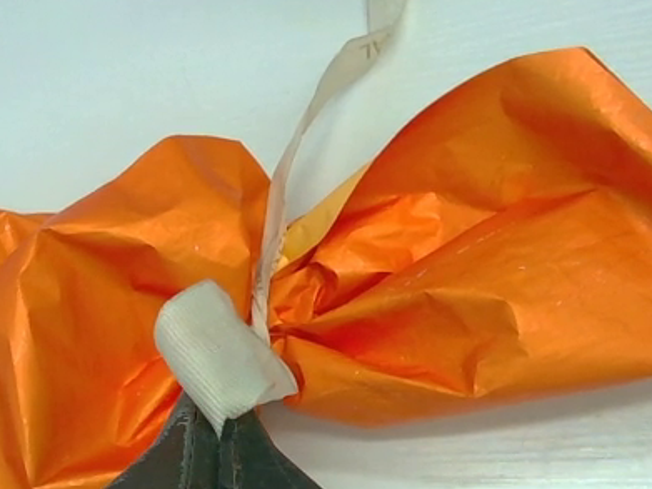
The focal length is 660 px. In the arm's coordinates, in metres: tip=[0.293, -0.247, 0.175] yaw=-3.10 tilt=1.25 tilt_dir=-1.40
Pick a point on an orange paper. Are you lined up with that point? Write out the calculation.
Orange paper: pixel (536, 242)
Where the gripper would land if it went straight down: (217, 409)
Error right in the picture ≈ 0.084 m
Error up in the picture ≈ 0.076 m
Picture right, in the arm's axes = (cos(yaw), sin(yaw)) = (cos(-3.10), sin(-3.10)) = (-0.999, -0.042)
Picture up, in the arm's axes = (-sin(yaw), cos(yaw)) = (0.042, -0.999)
Move = error right × picture right + error up × picture up = 0.084 × (-0.999, -0.042) + 0.076 × (0.042, -0.999) = (-0.081, -0.079) m
New position = tip + move = (0.293, -0.247) + (-0.081, -0.079) = (0.212, -0.326) m
Distance to move = √((-0.081)² + (-0.079)²) = 0.113 m
Lined up (within 0.02 m)? 0.113 ≥ 0.02, so no
